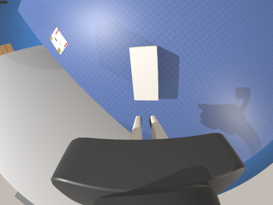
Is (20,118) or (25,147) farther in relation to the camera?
(20,118)

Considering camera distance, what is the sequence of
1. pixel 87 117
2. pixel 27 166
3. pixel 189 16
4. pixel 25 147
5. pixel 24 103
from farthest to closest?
pixel 87 117 > pixel 24 103 > pixel 25 147 > pixel 27 166 > pixel 189 16

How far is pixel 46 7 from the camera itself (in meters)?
0.224

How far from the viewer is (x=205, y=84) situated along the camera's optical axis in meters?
0.281

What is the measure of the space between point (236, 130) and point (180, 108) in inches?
11.23

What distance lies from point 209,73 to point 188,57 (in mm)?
77

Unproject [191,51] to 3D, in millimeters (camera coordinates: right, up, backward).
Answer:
(139, 127, -249)

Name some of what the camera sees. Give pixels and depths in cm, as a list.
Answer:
- card (59, 41): 28.6 cm
- block (144, 72): 21.6 cm

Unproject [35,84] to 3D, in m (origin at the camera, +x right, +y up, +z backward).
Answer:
(-0.583, 0.099, -0.483)

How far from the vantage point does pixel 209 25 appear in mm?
205

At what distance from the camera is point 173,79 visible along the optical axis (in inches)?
11.57

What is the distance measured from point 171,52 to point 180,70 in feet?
0.177

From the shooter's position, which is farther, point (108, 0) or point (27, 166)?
point (27, 166)

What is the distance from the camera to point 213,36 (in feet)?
0.706

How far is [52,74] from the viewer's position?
61.3cm

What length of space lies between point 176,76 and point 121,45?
0.544 feet

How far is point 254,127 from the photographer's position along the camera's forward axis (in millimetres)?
310

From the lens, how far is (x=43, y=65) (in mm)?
584
